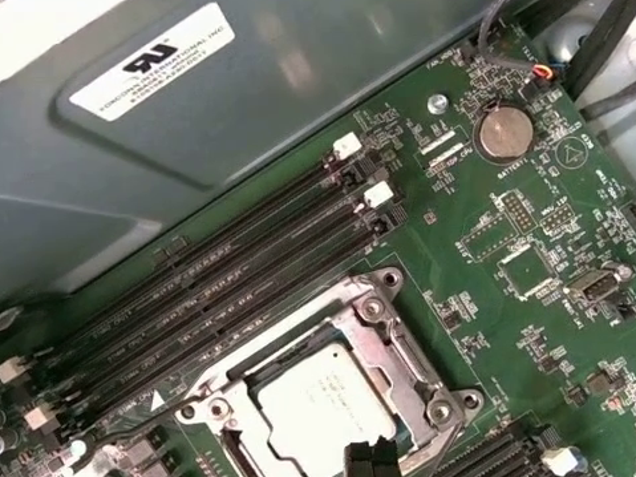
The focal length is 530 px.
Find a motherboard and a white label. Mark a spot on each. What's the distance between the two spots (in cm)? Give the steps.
Motherboard: pixel (445, 278), depth ≈ 20.2 cm
White label: pixel (203, 32), depth ≈ 9.4 cm
Gap in the image plane ≈ 8.4 cm
Depth gap = 20.2 − 9.4 = 10.8 cm
Distance = √(gap in the image plane² + depth gap²) = √(8.4² + 10.8²) = 13.7 cm
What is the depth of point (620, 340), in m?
0.200
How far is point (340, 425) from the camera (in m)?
0.194
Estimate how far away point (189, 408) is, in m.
0.205
